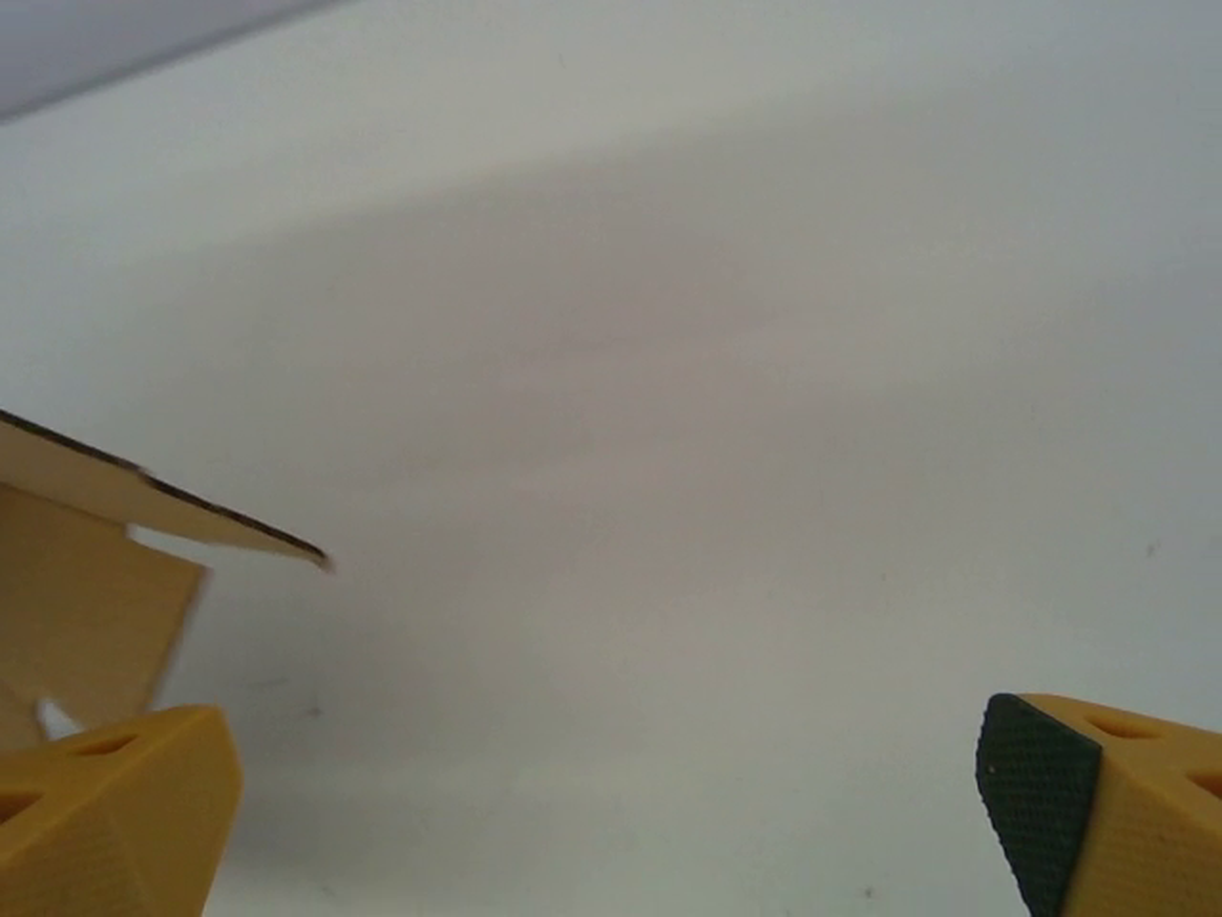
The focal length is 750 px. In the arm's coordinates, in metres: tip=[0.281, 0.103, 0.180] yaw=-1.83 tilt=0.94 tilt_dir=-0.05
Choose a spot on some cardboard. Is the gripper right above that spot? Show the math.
Cardboard: at (96, 602)
Going straight down, the gripper lands at: (768, 786)
Gap right in the picture ≈ -0.139 m
Gap up in the picture ≈ 0.038 m
Picture right, in the arm's axes = (cos(yaw), sin(yaw)) = (cos(-1.83), sin(-1.83)) = (-0.256, -0.967)
Picture up, in the arm's axes = (-sin(yaw), cos(yaw)) = (0.967, -0.256)
Move = gap right × picture right + gap up × picture up = -0.139 × (-0.256, -0.967) + 0.038 × (0.967, -0.256) = (0.072, 0.125) m
Target = tip + move = (0.281, 0.103) + (0.072, 0.125) = (0.353, 0.228) m
Distance to move = √(0.072² + 0.125²) = 0.144 m
Lined up (within 0.02 m)? 0.144 ≥ 0.02, so no
